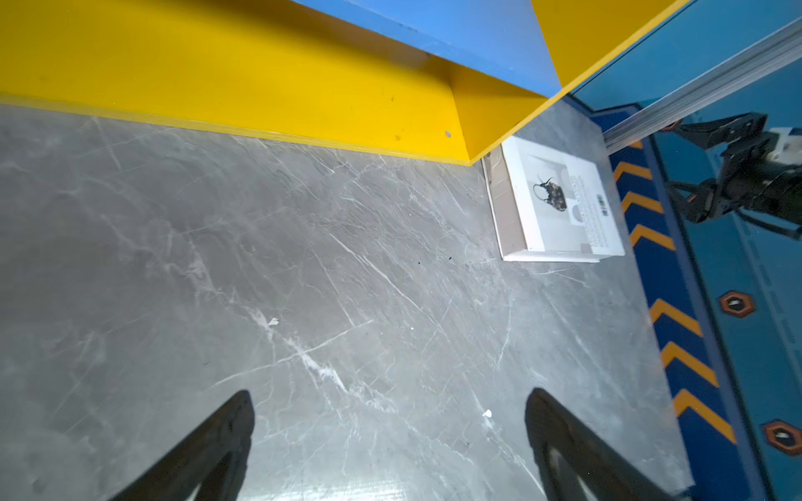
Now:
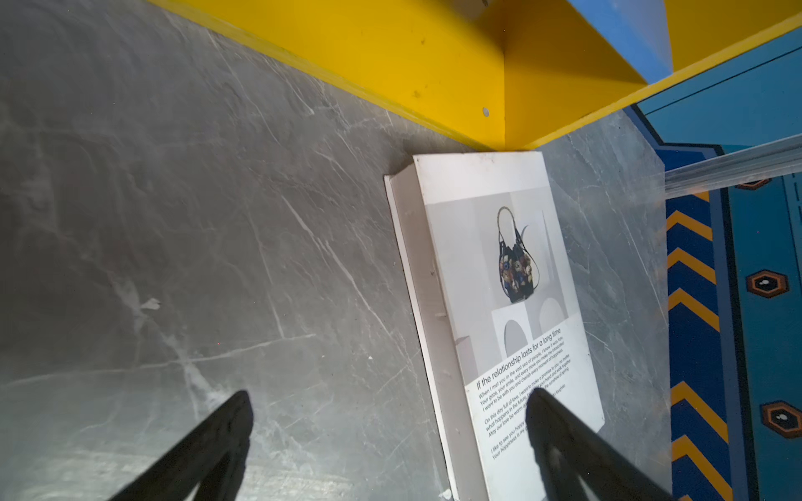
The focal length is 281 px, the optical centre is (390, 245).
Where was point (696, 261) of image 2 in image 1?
[645, 198]
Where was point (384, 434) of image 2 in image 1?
[434, 378]
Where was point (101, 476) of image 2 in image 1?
[275, 431]
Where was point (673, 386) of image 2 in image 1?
[652, 305]
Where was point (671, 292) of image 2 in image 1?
[631, 230]
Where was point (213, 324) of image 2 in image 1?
[311, 326]
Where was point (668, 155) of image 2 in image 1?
[601, 119]
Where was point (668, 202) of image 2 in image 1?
[611, 157]
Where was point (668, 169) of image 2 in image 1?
[604, 130]
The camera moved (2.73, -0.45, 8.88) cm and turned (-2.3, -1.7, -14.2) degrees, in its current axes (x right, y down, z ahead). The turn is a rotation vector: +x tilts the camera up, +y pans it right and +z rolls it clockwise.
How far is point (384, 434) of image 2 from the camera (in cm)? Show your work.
In image 1: (434, 378)
Lens distortion: small, but non-square pixels can throw off triangulation
Estimated depth ≈ 20.7 cm
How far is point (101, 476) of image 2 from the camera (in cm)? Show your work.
In image 1: (275, 431)
Lens distortion: small, but non-square pixels can throw off triangulation
Estimated depth ≈ 13.4 cm
